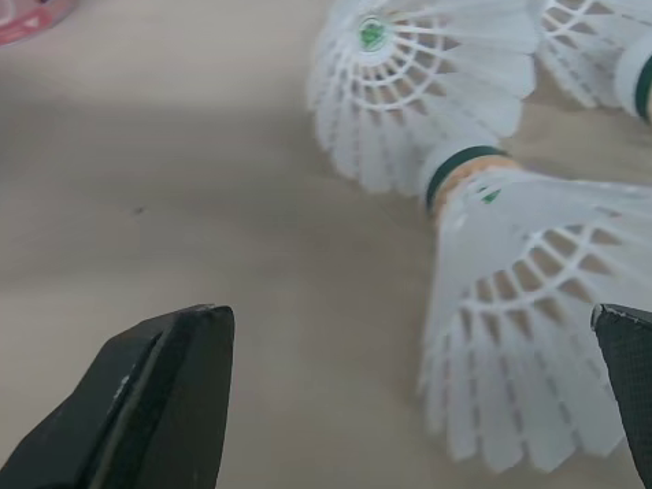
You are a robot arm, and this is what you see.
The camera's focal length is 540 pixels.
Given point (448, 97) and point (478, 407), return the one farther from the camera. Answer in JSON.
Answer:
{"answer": "point (448, 97)"}
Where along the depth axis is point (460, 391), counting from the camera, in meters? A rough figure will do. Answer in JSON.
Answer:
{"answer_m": 0.12}
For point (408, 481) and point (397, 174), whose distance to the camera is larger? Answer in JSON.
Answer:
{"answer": "point (397, 174)"}
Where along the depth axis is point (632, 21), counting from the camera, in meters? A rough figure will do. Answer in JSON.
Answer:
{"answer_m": 0.16}
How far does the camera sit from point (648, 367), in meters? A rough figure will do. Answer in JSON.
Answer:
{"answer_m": 0.08}
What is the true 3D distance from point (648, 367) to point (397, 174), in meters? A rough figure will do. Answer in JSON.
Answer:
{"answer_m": 0.10}
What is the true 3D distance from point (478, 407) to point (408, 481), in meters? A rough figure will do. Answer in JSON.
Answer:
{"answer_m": 0.02}
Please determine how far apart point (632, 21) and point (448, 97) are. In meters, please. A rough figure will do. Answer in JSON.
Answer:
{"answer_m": 0.06}
